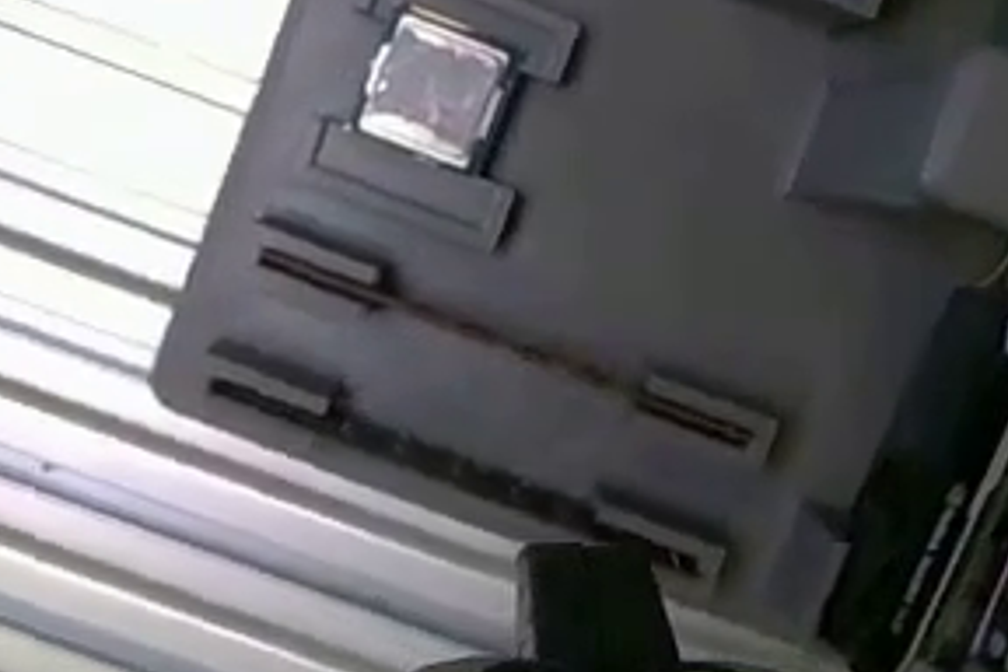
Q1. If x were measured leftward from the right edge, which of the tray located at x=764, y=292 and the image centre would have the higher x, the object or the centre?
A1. The centre.

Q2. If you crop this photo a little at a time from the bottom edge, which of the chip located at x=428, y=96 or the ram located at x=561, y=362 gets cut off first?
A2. The ram.

